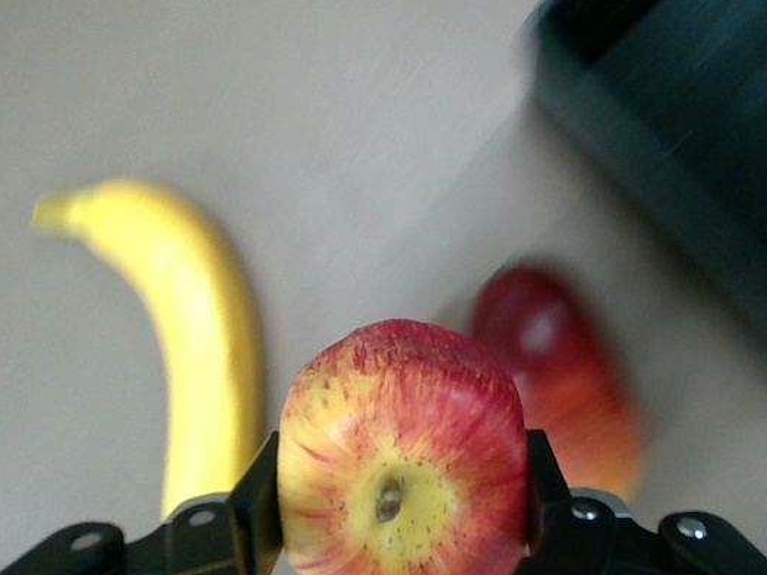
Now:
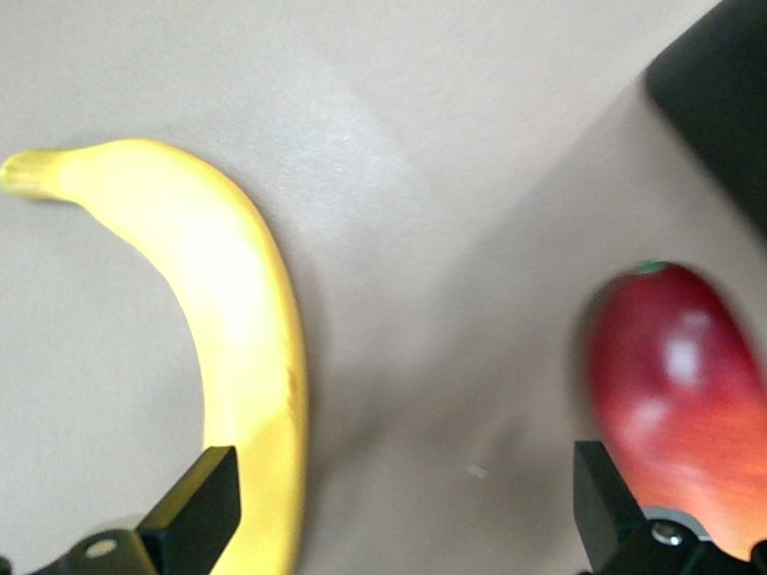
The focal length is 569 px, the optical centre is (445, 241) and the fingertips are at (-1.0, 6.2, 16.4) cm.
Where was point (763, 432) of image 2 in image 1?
[599, 396]
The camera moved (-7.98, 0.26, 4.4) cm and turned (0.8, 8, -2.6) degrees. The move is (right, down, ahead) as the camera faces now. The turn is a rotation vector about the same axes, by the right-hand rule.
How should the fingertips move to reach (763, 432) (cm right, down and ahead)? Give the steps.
Same point in image 1: (599, 396)
Lens distortion: small
Corrected for the turn = (599, 396) rotated by (-0.8, -8, 2.6) degrees = (510, 405)
Shift in x = 510 - 763 = -253 px
Pixels from centre = 510 - 445 = 65 px
Depth = (focal length · move right - pixels from centre · move ahead) / shift = (569 · (-7.98) - 65 · 4.4) / (-253) = (-4540.62 - 286) / (-253) = -4826.62 / (-253) = 19.1 cm
Right of the camera ≈ 10.8 cm
Down from the camera ≈ 6.5 cm
Offset = (right, down, depth) - fingertips = (10.8, 6.5, 19.1) - (-1.0, 6.2, 16.4) = (11.8, 0.3, 2.7) cm
Would the fingertips close on that exact spot? no
